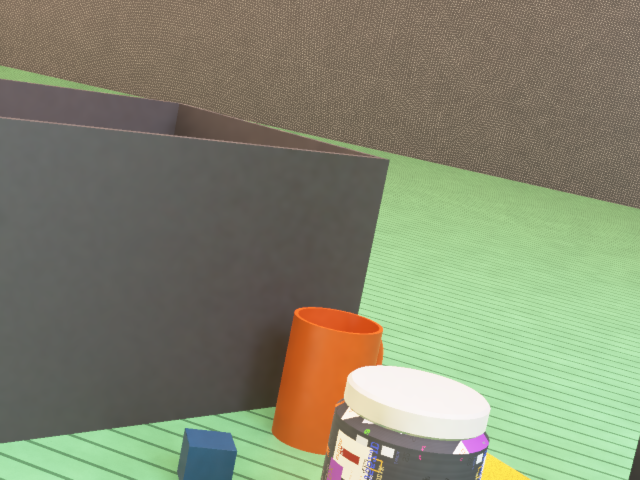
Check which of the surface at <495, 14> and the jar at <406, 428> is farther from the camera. The surface at <495, 14>.
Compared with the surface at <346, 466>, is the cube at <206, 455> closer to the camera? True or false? False.
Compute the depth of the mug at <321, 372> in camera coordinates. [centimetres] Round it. About 81cm.
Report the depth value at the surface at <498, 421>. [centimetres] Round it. About 99cm.
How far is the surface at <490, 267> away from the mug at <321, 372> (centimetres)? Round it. About 109cm.
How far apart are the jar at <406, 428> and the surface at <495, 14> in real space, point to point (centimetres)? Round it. About 348cm.
